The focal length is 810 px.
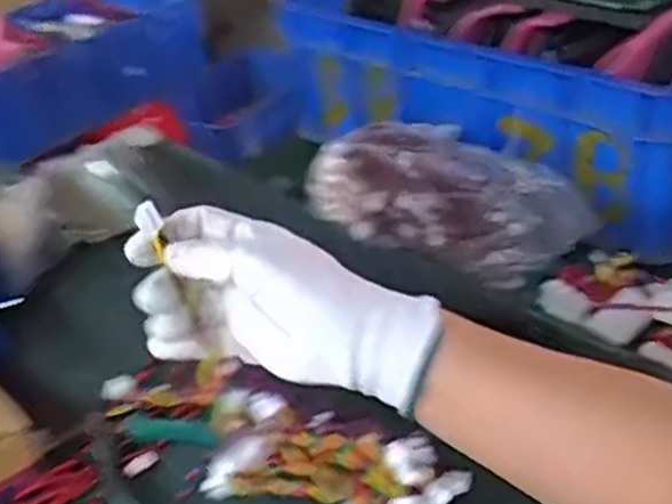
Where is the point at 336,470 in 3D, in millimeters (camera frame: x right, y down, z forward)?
(0, 148, 551)

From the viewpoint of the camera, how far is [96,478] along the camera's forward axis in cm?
57.7

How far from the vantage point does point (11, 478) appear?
0.579 m

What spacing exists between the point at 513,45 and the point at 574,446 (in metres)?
0.536

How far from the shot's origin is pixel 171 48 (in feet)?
6.782

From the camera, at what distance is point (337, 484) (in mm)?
545

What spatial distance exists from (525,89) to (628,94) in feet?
0.449

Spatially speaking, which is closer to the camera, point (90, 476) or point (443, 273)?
point (90, 476)

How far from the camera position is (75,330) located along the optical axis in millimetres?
788

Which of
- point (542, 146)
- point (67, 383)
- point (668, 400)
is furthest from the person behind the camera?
point (542, 146)

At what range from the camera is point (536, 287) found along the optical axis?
0.771 metres

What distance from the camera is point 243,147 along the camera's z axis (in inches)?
106.07

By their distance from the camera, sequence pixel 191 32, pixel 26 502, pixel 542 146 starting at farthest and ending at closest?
pixel 191 32 > pixel 542 146 > pixel 26 502

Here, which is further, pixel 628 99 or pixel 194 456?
pixel 628 99

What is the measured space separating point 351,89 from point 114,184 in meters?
0.346

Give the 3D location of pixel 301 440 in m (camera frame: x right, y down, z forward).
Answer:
(-0.024, 0.133, 0.575)

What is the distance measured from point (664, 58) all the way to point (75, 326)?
0.630 metres

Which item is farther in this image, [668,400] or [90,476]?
[90,476]

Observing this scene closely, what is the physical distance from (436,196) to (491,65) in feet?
0.586

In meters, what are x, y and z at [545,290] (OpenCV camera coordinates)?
(0.202, 0.037, 0.768)

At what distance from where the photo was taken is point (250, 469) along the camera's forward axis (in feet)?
1.875

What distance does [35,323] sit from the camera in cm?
81.0

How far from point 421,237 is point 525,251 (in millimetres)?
101
